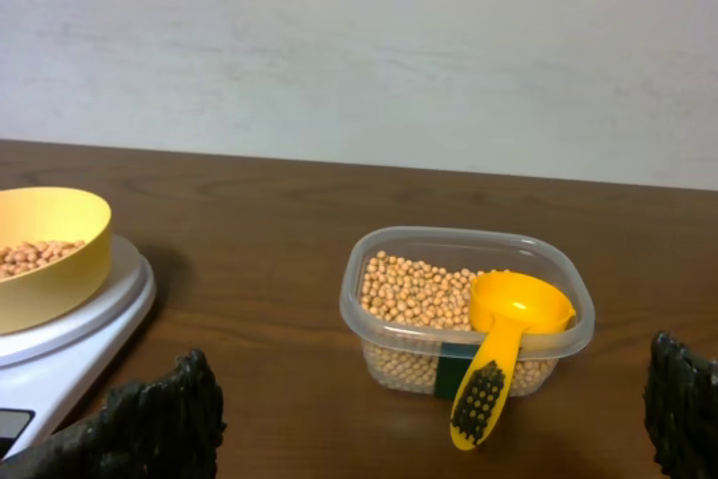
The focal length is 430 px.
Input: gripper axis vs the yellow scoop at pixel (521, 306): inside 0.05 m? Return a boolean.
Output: false
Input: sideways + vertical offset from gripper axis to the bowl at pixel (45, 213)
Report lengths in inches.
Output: left 10.9 in, down 1.7 in
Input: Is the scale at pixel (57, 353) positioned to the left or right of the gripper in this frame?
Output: left
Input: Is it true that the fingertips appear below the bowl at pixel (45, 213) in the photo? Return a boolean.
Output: true
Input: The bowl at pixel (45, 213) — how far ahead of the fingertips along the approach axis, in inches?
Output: 8.6 in
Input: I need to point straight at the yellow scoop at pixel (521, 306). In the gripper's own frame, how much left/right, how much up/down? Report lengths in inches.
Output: right 2.7 in, down 3.8 in
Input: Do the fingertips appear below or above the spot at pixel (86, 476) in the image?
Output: above
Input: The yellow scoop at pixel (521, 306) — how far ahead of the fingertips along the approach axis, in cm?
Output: 18.0 cm
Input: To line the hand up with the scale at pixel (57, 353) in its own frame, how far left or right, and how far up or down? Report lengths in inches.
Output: left 9.0 in, down 4.2 in
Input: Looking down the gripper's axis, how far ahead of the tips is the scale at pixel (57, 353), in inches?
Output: 5.5 in
